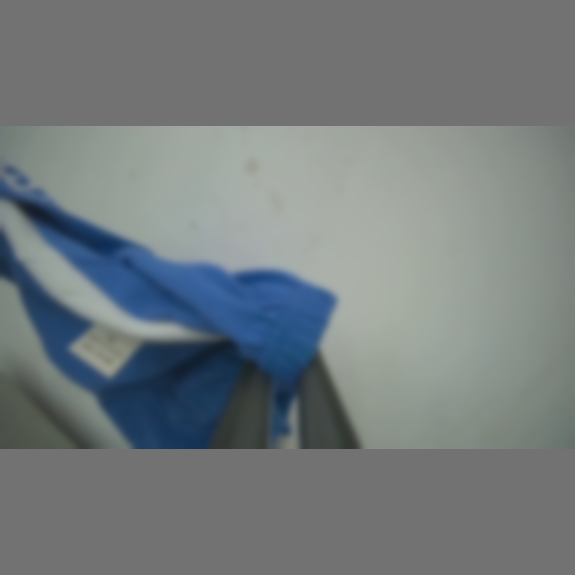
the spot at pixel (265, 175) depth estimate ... 23.6 cm
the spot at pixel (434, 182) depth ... 24.0 cm
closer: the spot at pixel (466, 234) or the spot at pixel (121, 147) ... The spot at pixel (466, 234)
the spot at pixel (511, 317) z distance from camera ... 18.1 cm
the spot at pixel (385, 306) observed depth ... 21.2 cm
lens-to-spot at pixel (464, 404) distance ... 20.3 cm
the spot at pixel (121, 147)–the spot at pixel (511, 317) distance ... 46.9 cm
